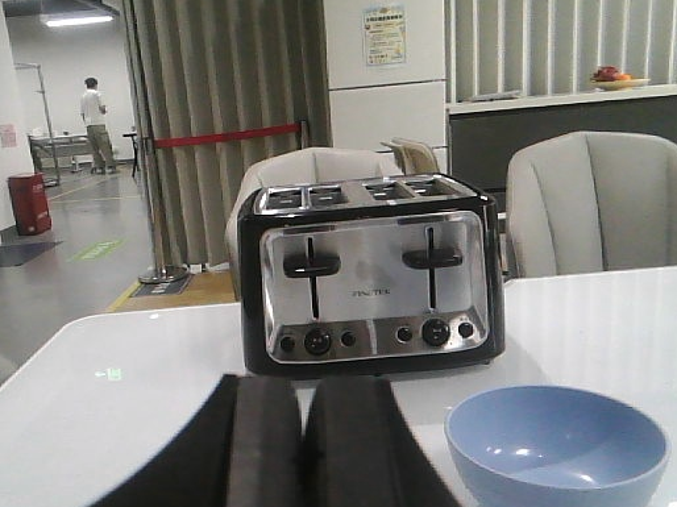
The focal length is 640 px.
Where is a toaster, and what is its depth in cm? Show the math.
Pixel: (372, 275)
Endpoints: (241, 284), (499, 267)
Apparent size = √((499 − 241)² + (284 − 267)²) = 259 px
Real size ≈ 25.4 cm
Distance = focal length × real size / apparent size = 640 × 25.4 / 259 = 62.8 cm
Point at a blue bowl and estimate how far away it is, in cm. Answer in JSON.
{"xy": [559, 460], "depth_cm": 46.7}
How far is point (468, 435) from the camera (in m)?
0.47
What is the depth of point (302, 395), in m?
0.62
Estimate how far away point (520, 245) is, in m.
1.35
